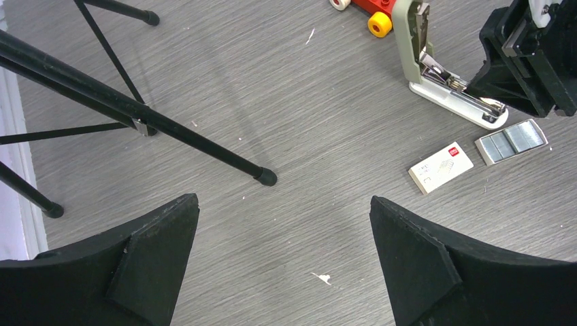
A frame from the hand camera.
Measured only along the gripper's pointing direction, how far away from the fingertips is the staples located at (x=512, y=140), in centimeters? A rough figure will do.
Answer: 13 cm
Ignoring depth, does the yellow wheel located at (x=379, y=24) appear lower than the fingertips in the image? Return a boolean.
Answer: false
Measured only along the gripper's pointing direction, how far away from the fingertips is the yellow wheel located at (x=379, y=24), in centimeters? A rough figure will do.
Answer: 26 cm
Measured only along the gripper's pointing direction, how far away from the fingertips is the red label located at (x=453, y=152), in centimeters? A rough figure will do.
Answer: 12 cm
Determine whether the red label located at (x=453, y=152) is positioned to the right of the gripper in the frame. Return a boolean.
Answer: true
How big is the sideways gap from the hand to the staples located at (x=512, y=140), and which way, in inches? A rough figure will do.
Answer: 9 in right
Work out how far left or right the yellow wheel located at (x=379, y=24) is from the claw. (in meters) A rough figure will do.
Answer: 0.11 m right
